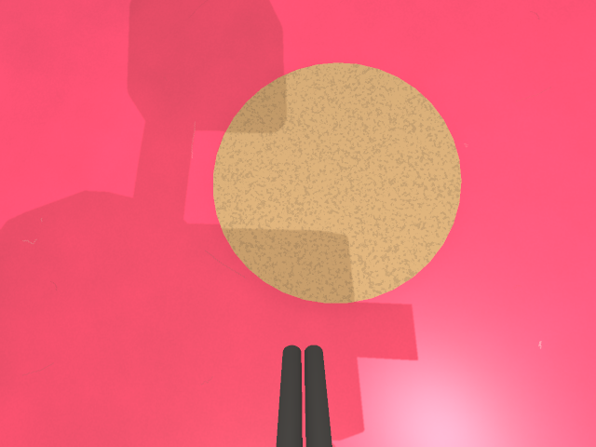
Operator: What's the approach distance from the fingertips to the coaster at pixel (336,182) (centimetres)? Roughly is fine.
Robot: 4
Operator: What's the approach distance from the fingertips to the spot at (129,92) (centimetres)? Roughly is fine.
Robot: 7
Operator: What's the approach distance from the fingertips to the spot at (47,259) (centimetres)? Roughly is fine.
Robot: 5
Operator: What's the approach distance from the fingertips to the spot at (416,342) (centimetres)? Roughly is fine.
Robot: 2
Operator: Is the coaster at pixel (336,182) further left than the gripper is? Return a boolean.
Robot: false
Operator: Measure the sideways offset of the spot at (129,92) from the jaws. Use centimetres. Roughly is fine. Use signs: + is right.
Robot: -7
